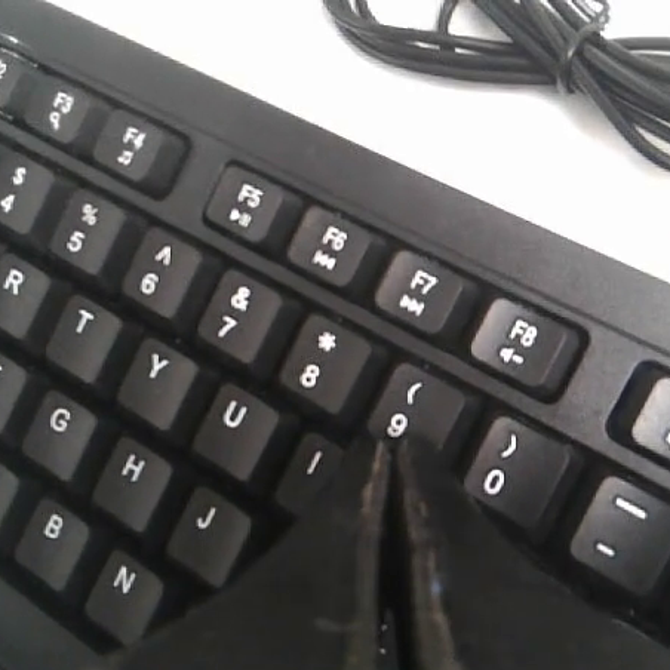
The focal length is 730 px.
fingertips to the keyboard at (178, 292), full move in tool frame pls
41 mm to the left / 30 mm up / 33 mm forward
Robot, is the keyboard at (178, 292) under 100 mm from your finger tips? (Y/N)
Y
